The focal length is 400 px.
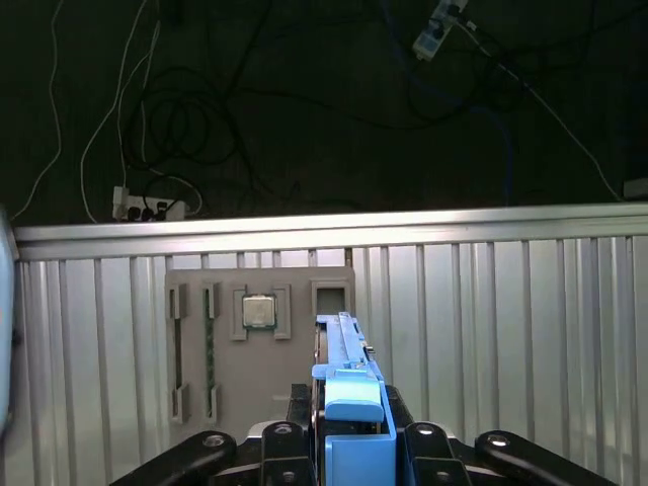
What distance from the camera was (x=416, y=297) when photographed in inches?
17.71

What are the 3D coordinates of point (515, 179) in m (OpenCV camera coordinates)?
(0.626, -0.224, 1.298)

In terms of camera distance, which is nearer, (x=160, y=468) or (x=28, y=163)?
(x=160, y=468)

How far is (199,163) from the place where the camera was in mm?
1286

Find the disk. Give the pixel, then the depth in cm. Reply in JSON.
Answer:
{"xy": [343, 339], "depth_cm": 19.0}

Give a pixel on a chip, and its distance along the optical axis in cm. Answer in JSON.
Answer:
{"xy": [260, 311], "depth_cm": 42.7}

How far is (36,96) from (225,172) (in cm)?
67.2

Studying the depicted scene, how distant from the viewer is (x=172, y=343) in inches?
16.74

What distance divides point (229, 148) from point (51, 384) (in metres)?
0.965

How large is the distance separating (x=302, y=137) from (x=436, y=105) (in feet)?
1.467

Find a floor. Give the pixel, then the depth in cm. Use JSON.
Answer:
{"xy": [305, 61], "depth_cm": 128.0}

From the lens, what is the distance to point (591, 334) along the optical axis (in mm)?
453

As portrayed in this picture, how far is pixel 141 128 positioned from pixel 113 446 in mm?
1101

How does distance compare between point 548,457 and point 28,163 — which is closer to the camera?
point 548,457

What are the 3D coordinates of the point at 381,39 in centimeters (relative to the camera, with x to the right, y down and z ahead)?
(18.4, -67.0, 127.9)

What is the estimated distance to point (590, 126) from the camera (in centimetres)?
129.8

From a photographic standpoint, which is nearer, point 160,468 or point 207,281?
point 160,468

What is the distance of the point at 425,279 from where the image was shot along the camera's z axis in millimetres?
450

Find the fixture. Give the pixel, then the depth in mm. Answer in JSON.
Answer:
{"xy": [258, 396], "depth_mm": 441}

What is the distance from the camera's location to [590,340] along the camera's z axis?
45.3 cm

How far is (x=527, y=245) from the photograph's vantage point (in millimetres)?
451
